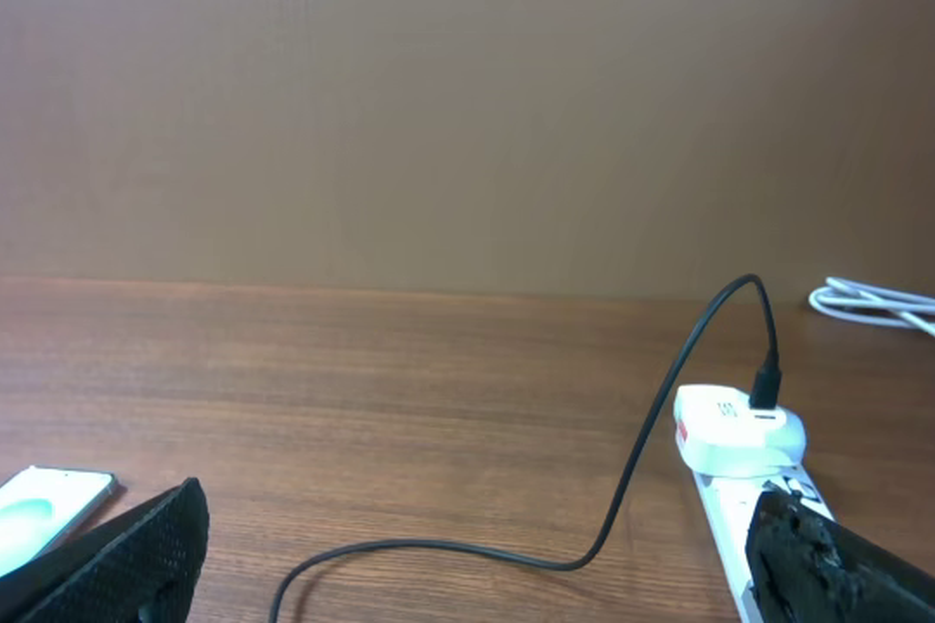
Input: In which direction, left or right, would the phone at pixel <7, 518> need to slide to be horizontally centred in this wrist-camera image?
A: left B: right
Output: B
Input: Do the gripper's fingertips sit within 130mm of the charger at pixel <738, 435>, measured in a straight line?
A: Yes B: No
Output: B
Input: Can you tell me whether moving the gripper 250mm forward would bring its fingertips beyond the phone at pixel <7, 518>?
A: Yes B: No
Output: A
